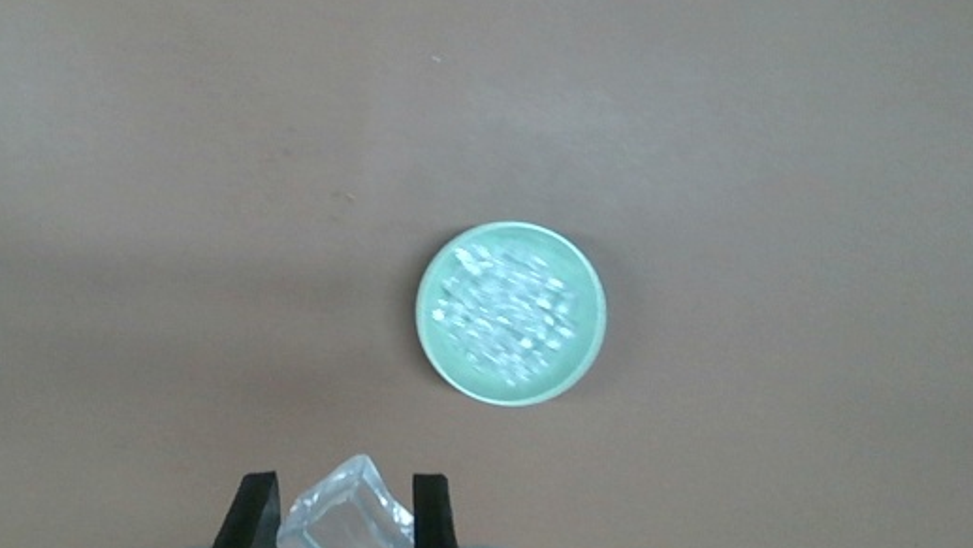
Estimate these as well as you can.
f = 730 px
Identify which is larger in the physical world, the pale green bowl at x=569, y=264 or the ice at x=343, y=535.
The pale green bowl
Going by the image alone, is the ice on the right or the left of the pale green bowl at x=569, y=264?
Left
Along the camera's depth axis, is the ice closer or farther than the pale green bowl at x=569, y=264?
Closer
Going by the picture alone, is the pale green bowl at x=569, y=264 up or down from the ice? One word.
Up
